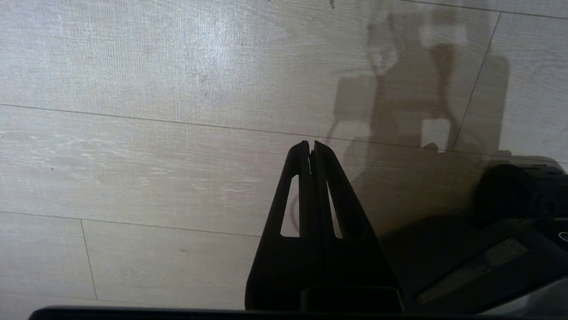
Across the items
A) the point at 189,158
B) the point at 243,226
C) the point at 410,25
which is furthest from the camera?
the point at 243,226

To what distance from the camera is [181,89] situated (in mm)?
419

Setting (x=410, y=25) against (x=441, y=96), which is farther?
(x=441, y=96)

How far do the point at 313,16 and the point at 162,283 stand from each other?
1.801 ft

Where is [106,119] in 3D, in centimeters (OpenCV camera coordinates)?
(-27.5, -6.5, 43.8)

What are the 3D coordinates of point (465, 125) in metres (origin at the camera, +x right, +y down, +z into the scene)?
(0.271, -0.055, 0.434)

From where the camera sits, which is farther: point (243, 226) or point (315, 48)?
point (243, 226)

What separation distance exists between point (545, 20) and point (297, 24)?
0.324m

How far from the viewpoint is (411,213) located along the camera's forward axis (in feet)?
1.622

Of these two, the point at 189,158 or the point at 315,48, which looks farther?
the point at 189,158

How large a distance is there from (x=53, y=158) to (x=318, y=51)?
1.498 ft

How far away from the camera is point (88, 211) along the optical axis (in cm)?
50.5

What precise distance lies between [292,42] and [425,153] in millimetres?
265

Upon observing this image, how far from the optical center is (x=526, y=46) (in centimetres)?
39.0

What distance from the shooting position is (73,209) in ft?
1.656

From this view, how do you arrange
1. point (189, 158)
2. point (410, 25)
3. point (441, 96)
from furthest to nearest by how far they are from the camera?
point (189, 158) > point (441, 96) > point (410, 25)

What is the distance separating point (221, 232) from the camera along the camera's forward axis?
1.690 ft

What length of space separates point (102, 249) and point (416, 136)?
0.590m

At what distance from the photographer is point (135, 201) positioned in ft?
1.620

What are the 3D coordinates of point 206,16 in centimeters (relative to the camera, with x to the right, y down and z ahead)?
(-10.6, -19.4, 38.2)

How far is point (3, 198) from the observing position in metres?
0.500

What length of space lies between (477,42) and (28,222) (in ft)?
2.586

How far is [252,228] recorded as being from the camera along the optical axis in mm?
510
